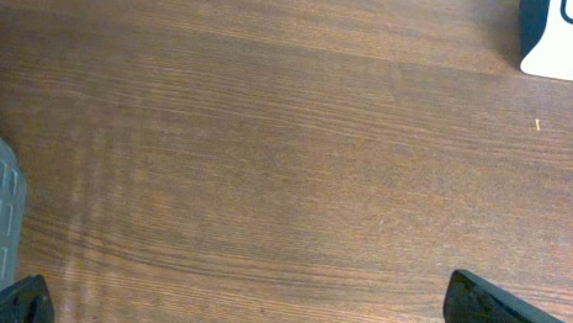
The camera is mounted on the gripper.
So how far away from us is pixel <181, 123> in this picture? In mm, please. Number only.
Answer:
428
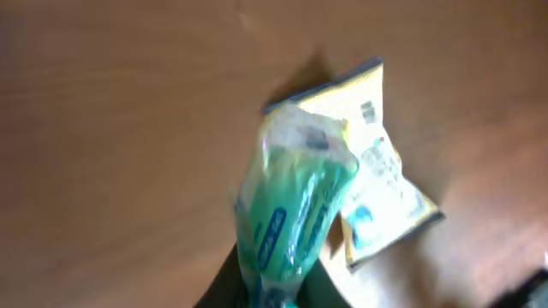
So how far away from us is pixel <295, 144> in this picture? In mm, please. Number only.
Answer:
74
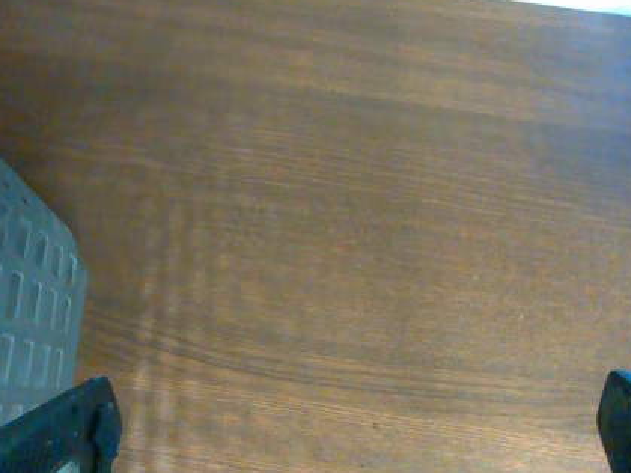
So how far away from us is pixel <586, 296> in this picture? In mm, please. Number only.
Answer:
395
